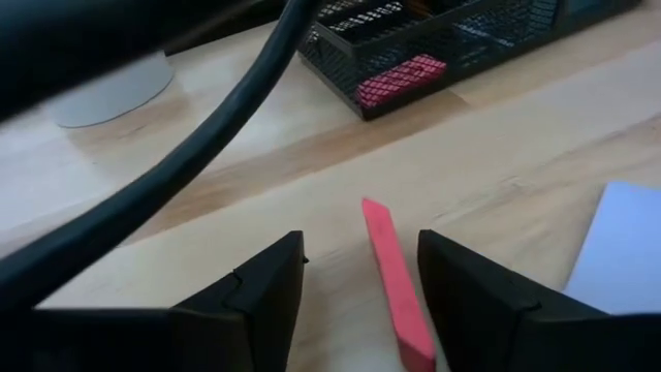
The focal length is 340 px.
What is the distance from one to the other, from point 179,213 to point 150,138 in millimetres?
77

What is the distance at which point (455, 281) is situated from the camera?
0.08m

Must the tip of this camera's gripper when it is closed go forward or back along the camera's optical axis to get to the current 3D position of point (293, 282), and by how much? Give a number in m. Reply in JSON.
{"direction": "back", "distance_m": 0.021}

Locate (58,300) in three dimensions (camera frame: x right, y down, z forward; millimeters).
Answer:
(-104, 42, 125)

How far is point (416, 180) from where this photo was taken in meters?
0.13

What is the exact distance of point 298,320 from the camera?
9.8 centimetres

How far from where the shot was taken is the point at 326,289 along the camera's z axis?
10.3 cm

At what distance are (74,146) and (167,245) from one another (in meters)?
0.14

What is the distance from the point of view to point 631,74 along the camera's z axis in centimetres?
13.8

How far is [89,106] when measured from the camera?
0.732 feet

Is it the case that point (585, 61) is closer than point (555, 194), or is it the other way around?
point (555, 194)

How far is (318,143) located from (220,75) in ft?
0.40

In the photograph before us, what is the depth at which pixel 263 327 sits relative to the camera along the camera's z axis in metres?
0.07

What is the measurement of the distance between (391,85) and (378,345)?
115mm

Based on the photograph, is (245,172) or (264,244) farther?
(245,172)

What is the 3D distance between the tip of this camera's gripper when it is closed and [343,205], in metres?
0.02

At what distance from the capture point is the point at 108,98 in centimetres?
22.0

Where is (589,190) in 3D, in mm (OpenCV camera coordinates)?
(82, 0, 105)

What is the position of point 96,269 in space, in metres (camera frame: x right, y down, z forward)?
(-0.094, 0.032, 0.132)

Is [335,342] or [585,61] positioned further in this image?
[585,61]

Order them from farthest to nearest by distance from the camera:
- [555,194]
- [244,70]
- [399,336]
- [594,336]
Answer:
[244,70]
[555,194]
[399,336]
[594,336]

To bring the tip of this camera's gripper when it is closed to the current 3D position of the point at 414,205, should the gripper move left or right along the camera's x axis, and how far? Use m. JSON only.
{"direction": "right", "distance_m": 0.019}

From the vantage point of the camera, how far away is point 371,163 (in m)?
0.14

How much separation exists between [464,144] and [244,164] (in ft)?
0.32

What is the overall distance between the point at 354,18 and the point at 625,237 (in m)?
0.19

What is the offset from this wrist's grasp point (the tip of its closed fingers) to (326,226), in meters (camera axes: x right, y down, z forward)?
(-0.012, -0.006, 0.010)

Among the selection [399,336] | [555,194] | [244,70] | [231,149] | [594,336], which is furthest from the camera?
[244,70]
